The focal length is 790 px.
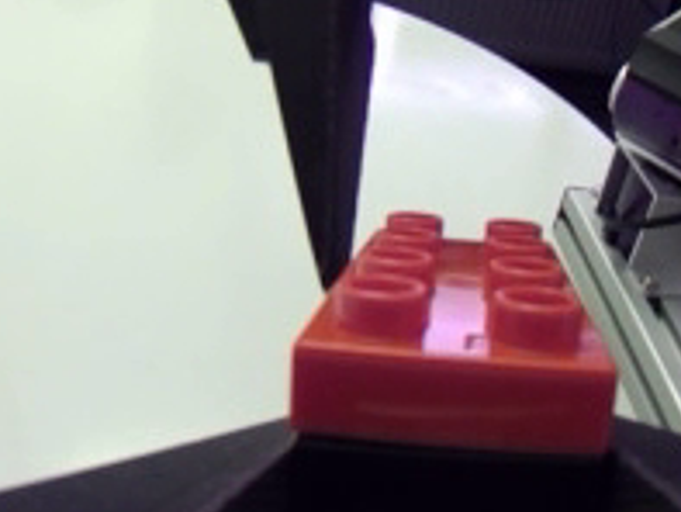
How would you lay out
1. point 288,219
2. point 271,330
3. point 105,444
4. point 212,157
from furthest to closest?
point 212,157, point 288,219, point 271,330, point 105,444

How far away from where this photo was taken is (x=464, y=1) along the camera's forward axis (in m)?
1.258

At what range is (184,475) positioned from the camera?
0.230 feet

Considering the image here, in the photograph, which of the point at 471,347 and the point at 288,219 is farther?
the point at 288,219

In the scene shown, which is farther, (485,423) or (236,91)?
(236,91)

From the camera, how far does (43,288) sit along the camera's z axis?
44.7cm

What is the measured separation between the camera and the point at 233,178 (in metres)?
0.562

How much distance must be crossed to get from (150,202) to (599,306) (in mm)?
306

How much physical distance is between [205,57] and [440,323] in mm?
672

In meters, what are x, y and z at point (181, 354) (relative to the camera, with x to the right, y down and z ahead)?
(-0.087, 0.054, 0.421)

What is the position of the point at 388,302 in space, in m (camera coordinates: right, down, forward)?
(0.005, 0.005, 0.085)

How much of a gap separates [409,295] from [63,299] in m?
0.394

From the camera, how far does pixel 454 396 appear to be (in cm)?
7.9

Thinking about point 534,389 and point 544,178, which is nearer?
point 534,389

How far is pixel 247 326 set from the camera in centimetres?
44.6

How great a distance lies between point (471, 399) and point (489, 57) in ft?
2.546

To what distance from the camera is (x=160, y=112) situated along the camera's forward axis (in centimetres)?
62.5

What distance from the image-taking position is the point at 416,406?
0.261 feet

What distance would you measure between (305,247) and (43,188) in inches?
7.58

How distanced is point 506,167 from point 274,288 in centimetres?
24.5

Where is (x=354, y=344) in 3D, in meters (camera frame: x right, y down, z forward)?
(0.001, 0.009, 0.081)

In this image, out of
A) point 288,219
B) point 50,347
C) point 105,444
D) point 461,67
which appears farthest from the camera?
point 461,67

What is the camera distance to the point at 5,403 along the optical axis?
37.6 cm
